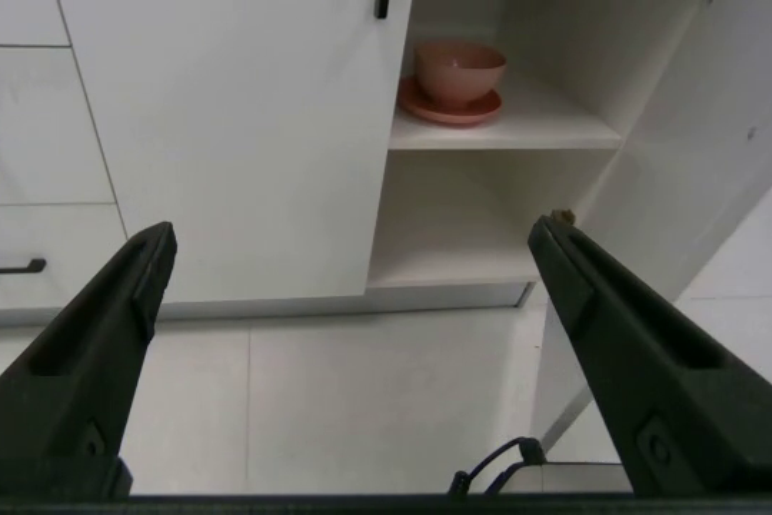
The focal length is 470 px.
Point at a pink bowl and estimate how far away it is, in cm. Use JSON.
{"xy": [446, 83], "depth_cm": 69.7}
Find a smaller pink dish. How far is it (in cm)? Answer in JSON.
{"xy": [462, 116], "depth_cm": 68.7}
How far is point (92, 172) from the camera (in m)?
0.625
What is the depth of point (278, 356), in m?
0.854
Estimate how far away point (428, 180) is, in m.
1.052
